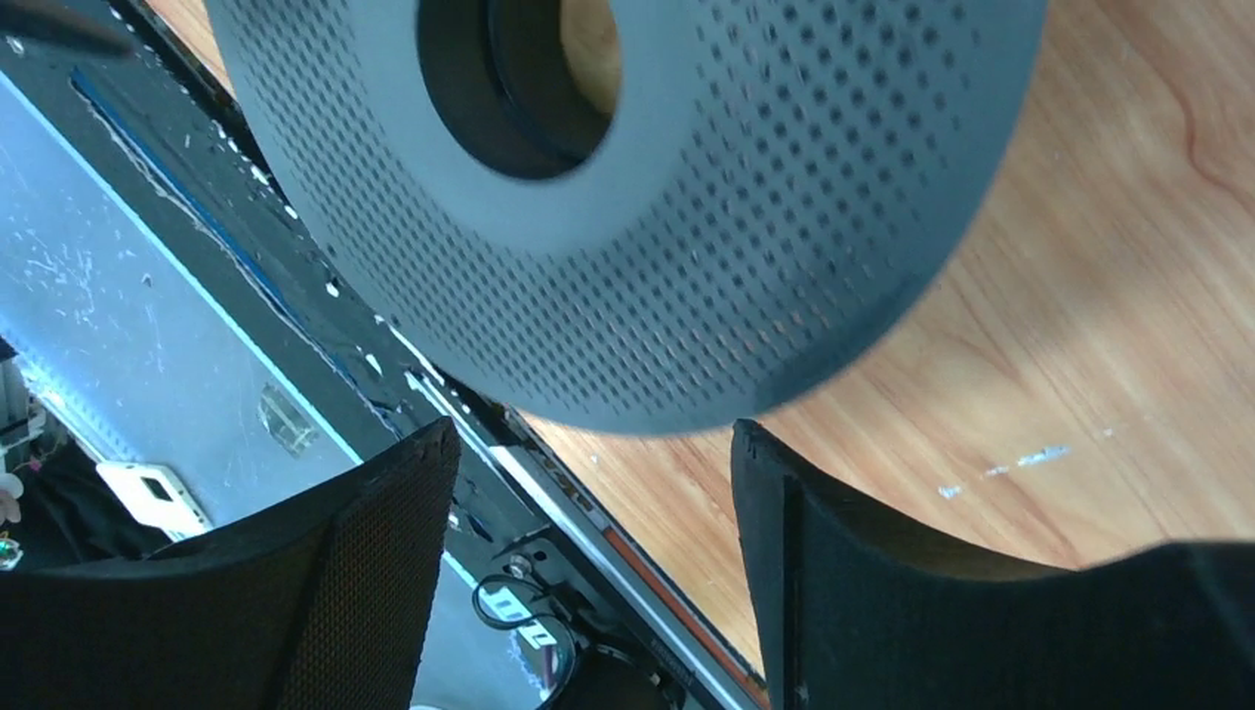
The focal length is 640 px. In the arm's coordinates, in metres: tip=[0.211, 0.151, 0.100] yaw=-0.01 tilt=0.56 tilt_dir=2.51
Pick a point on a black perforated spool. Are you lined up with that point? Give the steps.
Black perforated spool: at (643, 292)
Going straight down, the gripper lands at: (639, 385)
Error right in the picture: about 0.001 m
Error up in the picture: about 0.028 m
Picture right, in the arm's axes = (cos(yaw), sin(yaw)) = (cos(-0.01), sin(-0.01)) = (1.000, -0.010)
Picture up, in the arm's axes = (-sin(yaw), cos(yaw)) = (0.010, 1.000)
Move = error right * picture right + error up * picture up = 0.001 * (1.000, -0.010) + 0.028 * (0.010, 1.000) = (0.001, 0.028) m
Goal = tip + move = (0.211, 0.151) + (0.001, 0.028) = (0.212, 0.179) m
Length of the move = sqrt(0.001^2 + 0.028^2) = 0.028 m
Lined up (within 0.02 m)? 0.028 >= 0.02, so no
